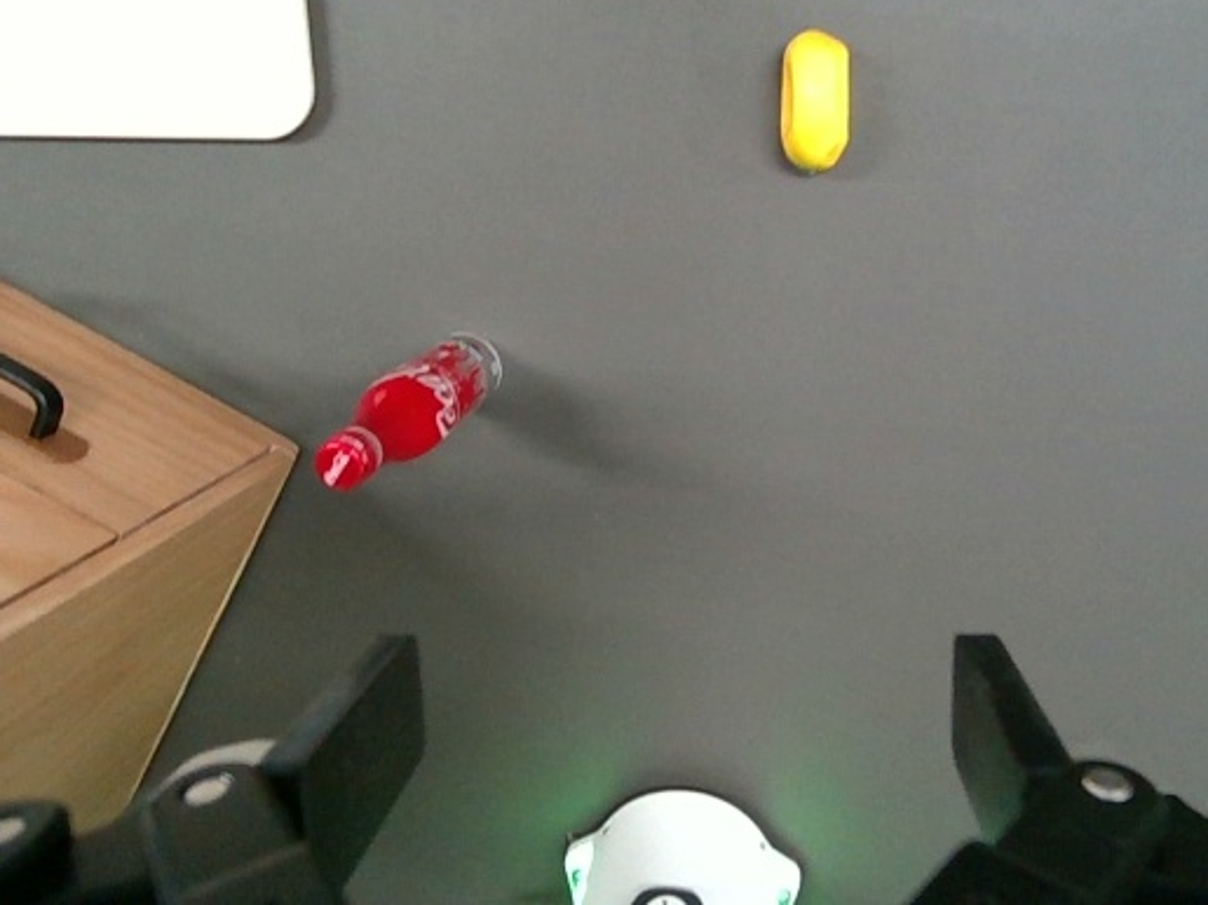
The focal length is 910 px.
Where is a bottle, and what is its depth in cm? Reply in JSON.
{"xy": [418, 402], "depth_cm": 52.5}
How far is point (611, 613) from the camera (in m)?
0.685
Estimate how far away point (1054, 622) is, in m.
0.668
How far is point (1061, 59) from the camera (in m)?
0.570
